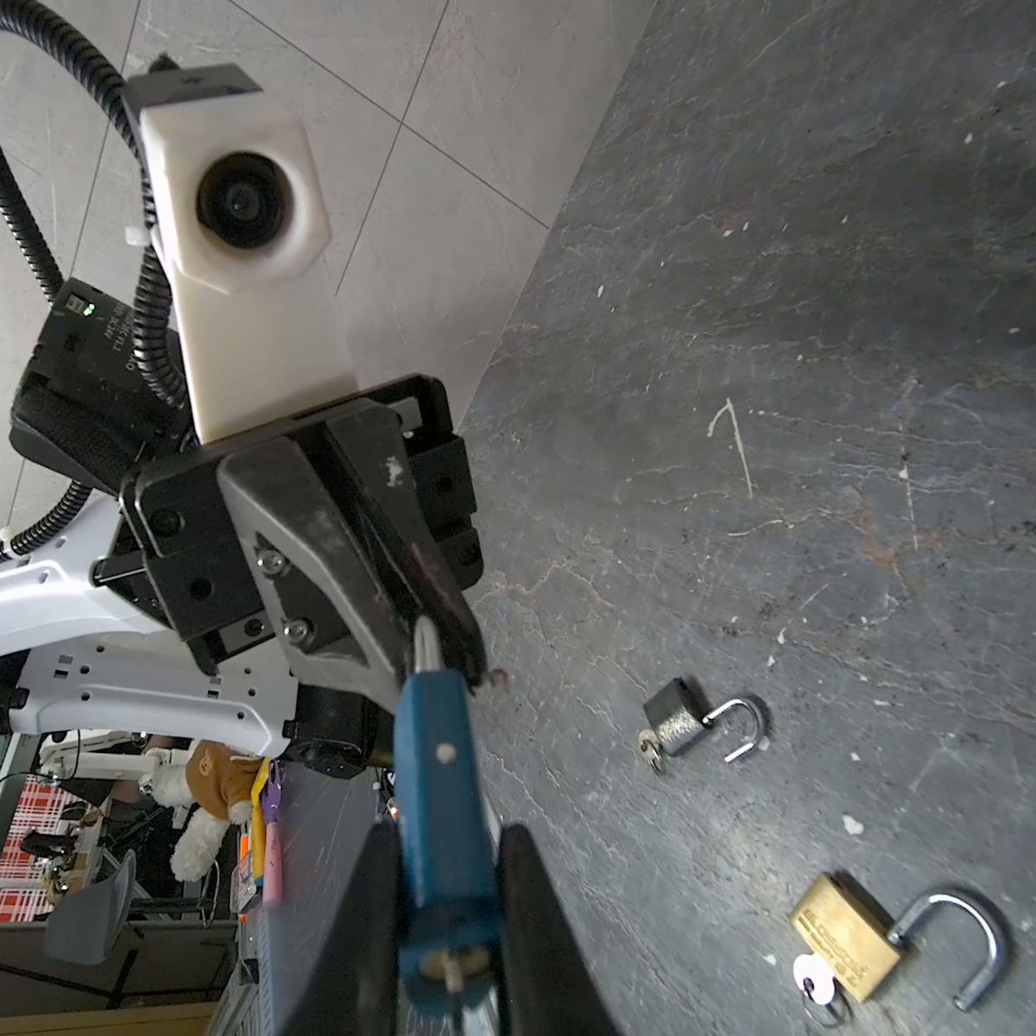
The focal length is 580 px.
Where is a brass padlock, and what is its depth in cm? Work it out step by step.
Location: (832, 919)
Edge pixels: (820, 956), (873, 912)
Span in pixels = sqrt((873 - 820)^2 + (956 - 912)^2) = 69 px
Real span ≈ 2.8 cm
Depth = focal length * real span / span in pixels = 580 * 2.8 / 69 = 23.5 cm
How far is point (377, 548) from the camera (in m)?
0.15
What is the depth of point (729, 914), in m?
0.29
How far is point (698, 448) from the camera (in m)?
0.39
